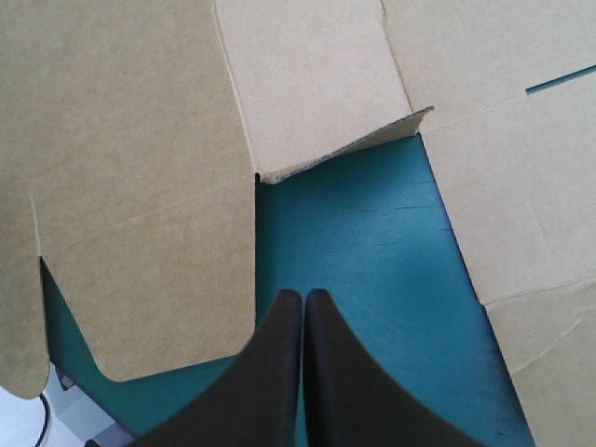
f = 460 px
(1) In this picture, how far from the camera is the point at (371,91)?
A. 0.28 meters
B. 0.57 meters
Solution: A
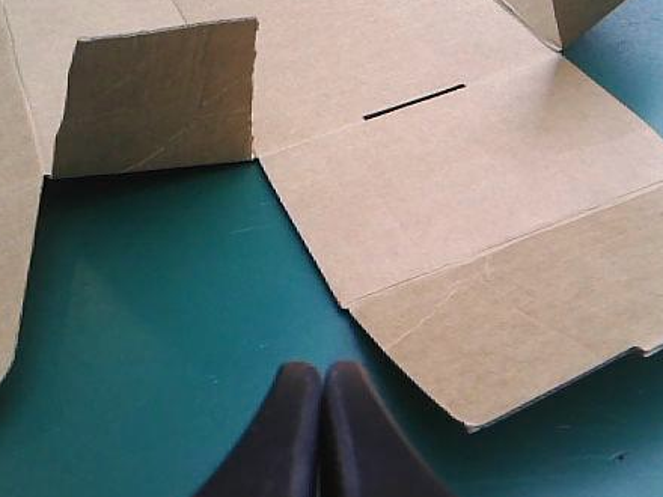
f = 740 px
(2) In this picture, how far from the camera is the point at (347,335)?
A. 0.94 meters
B. 0.30 meters
C. 0.53 meters
Solution: B
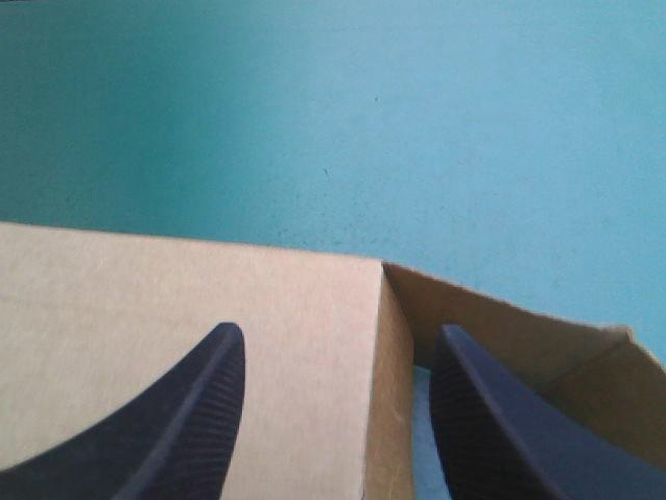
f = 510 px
(3) In this picture, how far from the camera is the point at (524,236)?
A. 0.63 meters
B. 0.42 meters
C. 1.39 meters
D. 0.94 meters
Solution: B
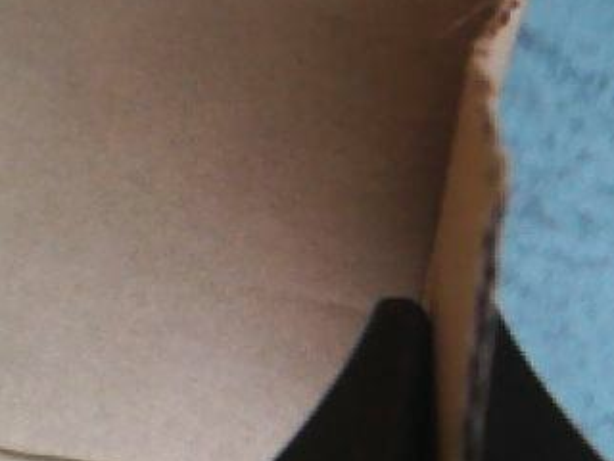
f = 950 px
(4) In this picture, how far from the camera is the point at (91,298)?
A. 0.17 meters
B. 0.05 meters
C. 0.09 meters
Solution: A
